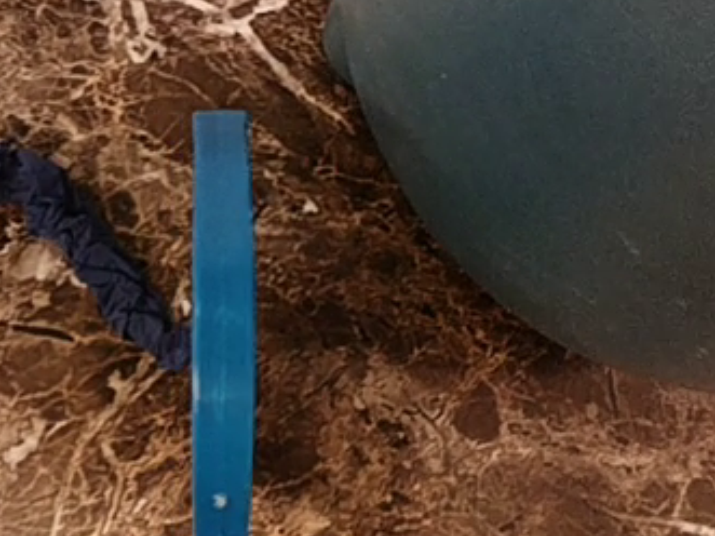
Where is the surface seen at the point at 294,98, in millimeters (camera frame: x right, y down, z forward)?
(-18, -49, 211)

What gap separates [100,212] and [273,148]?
5.2 centimetres

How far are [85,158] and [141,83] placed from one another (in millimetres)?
27

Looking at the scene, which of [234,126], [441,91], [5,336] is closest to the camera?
[234,126]

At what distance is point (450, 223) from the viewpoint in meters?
0.168

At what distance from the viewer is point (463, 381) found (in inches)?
8.51

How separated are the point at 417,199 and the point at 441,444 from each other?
0.076 meters

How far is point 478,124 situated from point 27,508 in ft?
0.495

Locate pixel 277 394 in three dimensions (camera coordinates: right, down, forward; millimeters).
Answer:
(-22, 35, 201)

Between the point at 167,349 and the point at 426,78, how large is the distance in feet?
0.336

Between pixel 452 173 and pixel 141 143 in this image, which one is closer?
pixel 452 173

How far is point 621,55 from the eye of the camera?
0.275 feet

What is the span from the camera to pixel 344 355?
0.680 feet

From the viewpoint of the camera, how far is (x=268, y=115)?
8.21 inches

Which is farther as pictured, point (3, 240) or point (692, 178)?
point (3, 240)

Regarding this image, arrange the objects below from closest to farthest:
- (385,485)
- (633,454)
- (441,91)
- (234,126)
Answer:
(234,126) < (441,91) < (385,485) < (633,454)

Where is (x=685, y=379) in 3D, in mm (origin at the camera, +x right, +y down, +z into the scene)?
(70, 23, 147)

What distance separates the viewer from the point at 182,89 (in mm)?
202

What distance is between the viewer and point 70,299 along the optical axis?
18.8cm

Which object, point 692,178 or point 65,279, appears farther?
point 65,279

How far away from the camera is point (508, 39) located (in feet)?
0.344

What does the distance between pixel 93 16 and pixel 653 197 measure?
16.7 centimetres

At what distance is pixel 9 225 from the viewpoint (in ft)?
0.608
